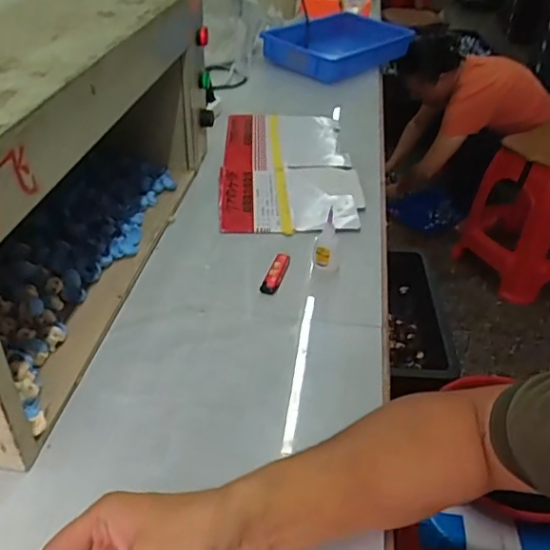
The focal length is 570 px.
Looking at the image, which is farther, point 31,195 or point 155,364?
point 155,364

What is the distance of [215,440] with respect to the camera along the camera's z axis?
0.54 m

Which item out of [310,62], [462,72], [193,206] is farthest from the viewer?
[462,72]

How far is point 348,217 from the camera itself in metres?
0.83

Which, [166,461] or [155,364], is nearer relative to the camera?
[166,461]

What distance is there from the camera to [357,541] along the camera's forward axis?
449 mm

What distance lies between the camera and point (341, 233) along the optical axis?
2.616 feet

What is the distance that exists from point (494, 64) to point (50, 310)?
1756 millimetres

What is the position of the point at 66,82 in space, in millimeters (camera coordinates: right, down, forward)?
(-177, -164, 483)

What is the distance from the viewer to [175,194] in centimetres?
87.1

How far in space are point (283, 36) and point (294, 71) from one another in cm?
12.5

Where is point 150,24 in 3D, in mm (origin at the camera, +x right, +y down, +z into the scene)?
(-143, -288, 653)

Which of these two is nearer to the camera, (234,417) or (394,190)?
(234,417)

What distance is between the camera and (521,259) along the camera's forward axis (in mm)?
1783

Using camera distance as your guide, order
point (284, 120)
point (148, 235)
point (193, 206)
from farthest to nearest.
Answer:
point (284, 120)
point (193, 206)
point (148, 235)

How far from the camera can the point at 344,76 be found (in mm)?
1343

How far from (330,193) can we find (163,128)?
0.900 ft

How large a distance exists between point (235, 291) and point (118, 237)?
0.567 ft

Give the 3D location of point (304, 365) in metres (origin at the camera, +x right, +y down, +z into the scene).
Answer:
(0.032, 0.098, 0.615)

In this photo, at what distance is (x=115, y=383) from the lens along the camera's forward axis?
586 mm

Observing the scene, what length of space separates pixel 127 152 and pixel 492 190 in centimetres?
132.5

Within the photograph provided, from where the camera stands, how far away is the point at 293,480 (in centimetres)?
41.1

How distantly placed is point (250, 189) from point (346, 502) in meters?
0.56
